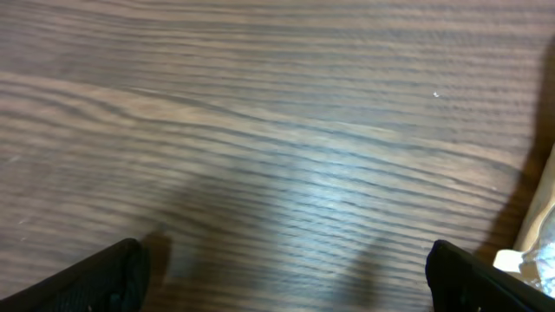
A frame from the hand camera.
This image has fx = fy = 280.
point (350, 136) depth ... 14 cm
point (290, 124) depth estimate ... 14 cm
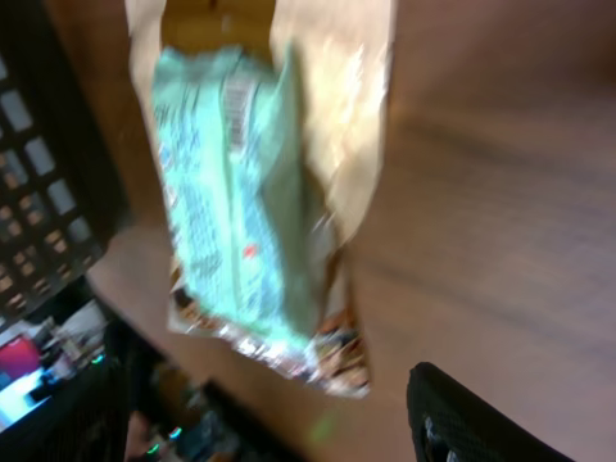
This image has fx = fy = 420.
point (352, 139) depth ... 15 cm
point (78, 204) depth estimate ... 34 cm
